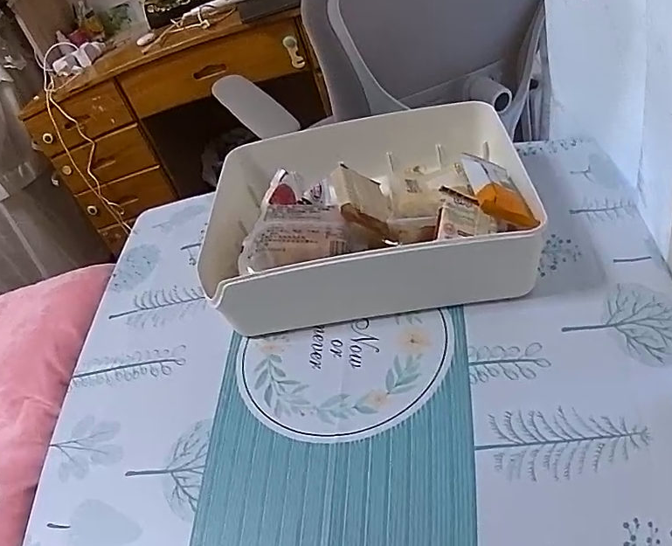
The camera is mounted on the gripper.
Prompt: So how far away from us is the wooden desk at 184,71 in this picture? (Unit: centimetres) Answer in JSON.
Response: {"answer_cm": 132.2}

Prompt: distance camera pixel 45,22
(Unit: centimetres) Answer in JSON.
Response: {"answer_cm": 148.0}

Prompt: How far away from the viewer does pixel 457,513 sit? (Unit: centimetres) Answer in JSON.
Response: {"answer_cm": 36.5}

Prompt: Pixel 451,37 vs pixel 517,175: is the first one farther from the camera? Answer in JSON.
Response: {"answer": true}

Prompt: How far is pixel 119,345 from me, looking through this camera? (Unit: centimetres) Answer in JSON.
Response: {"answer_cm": 59.2}

